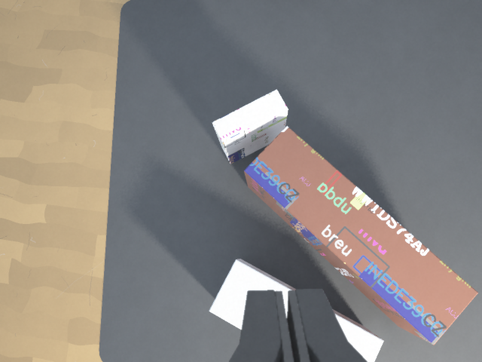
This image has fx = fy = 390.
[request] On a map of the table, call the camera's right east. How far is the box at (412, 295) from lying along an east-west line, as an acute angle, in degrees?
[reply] 44
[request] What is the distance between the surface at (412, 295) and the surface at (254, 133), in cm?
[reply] 17.5
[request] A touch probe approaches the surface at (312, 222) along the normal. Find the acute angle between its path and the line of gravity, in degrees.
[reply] 0
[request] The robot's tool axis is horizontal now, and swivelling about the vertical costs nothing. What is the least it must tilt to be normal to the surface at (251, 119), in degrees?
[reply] 90
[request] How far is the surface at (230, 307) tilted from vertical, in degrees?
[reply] 90
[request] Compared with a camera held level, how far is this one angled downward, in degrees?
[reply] 79
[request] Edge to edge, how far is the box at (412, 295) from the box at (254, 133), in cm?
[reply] 1.2
